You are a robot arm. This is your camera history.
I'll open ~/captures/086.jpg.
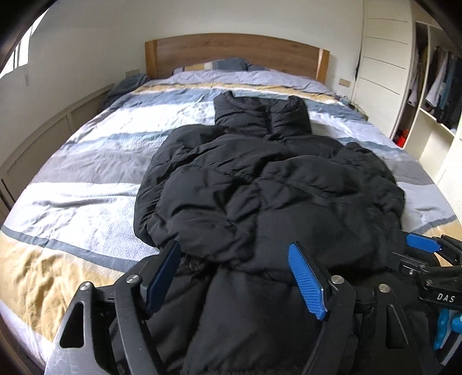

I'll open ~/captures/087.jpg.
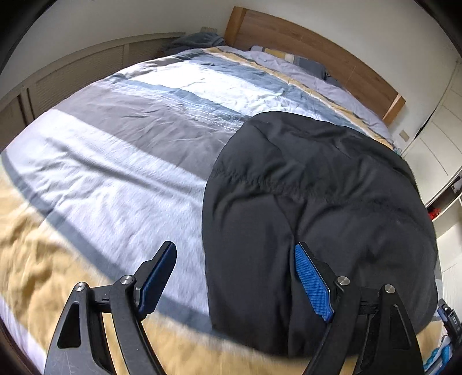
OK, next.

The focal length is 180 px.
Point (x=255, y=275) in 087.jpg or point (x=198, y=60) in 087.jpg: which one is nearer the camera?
Point (x=255, y=275) in 087.jpg.

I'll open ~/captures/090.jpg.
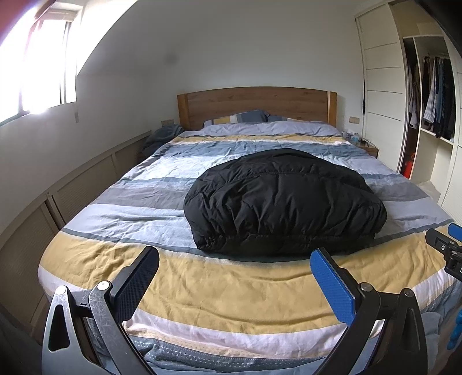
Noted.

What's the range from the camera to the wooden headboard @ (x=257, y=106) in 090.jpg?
178.2 cm.

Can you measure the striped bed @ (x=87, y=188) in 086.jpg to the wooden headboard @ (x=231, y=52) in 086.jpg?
168.3 cm.

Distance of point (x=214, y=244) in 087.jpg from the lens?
13.0 cm.

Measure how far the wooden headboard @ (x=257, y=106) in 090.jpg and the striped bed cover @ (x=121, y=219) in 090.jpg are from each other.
178.4 cm.

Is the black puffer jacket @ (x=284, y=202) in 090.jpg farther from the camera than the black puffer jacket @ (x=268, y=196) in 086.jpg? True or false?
True.

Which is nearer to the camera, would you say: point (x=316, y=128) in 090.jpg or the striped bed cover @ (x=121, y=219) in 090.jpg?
The striped bed cover @ (x=121, y=219) in 090.jpg.

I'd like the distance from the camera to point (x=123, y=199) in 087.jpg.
20.0 cm.

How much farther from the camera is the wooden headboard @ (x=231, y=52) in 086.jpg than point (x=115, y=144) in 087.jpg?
102.9 cm.

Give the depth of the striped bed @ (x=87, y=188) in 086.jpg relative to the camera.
30.1 cm.

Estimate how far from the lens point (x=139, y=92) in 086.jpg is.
99.8 cm.

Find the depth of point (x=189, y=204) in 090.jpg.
43.7 cm.

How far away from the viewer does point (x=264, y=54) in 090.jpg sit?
151.0 cm.

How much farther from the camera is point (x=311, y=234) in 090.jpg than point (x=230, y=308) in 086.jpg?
21.5 cm.

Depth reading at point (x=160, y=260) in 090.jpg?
38.6 cm.

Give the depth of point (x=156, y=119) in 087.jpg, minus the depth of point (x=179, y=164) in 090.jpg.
-68.1 cm.

